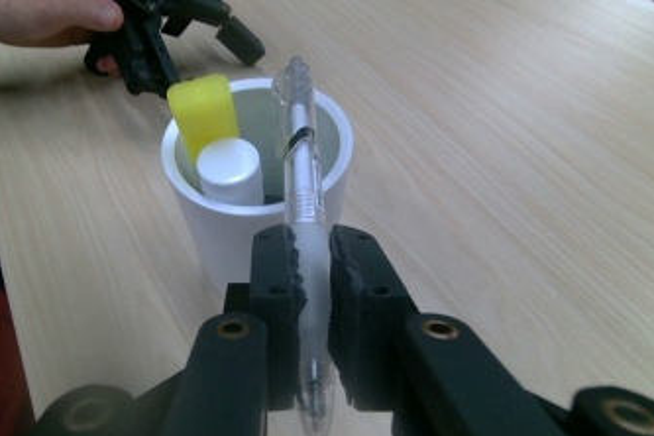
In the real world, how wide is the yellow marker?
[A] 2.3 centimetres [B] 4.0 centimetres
[A]

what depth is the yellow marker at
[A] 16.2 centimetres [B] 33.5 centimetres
[A]

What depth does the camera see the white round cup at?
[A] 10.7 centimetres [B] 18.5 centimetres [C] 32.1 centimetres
[B]

